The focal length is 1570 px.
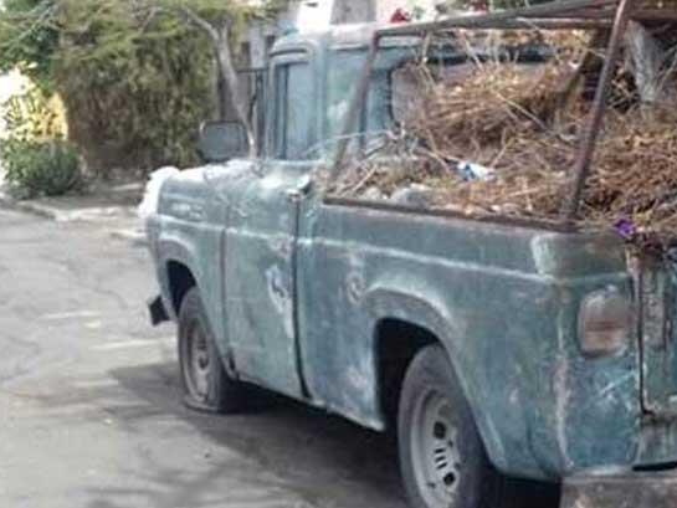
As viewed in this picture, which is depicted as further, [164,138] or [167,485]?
[164,138]

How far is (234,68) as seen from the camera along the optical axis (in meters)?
22.3

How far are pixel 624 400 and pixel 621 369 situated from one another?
10 cm

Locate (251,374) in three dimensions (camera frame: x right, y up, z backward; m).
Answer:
(-0.42, -0.58, -7.58)

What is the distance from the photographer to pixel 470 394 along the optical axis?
543cm

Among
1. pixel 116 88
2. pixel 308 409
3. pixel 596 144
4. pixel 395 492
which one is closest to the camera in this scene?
pixel 596 144

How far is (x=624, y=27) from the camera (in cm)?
518

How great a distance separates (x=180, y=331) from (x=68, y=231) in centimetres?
1319

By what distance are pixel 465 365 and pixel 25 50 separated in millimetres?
21986

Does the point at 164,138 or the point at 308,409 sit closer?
the point at 308,409

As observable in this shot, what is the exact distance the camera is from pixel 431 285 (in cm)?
559

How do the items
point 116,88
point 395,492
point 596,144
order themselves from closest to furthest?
1. point 596,144
2. point 395,492
3. point 116,88

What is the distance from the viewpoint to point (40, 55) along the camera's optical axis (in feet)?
87.3

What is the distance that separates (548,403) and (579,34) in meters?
2.34

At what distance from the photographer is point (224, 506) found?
6.64m

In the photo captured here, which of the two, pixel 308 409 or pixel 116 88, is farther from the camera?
pixel 116 88

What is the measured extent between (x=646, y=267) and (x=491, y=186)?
81cm

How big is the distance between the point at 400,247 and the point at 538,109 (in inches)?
40.2

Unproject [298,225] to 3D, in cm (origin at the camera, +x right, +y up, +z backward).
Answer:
(-17, 12, -671)

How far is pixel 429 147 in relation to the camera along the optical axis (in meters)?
6.41

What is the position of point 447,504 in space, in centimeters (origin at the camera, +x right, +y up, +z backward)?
(41, -94, -590)

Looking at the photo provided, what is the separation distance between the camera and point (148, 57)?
77.5 ft

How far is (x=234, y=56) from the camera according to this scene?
24.6m
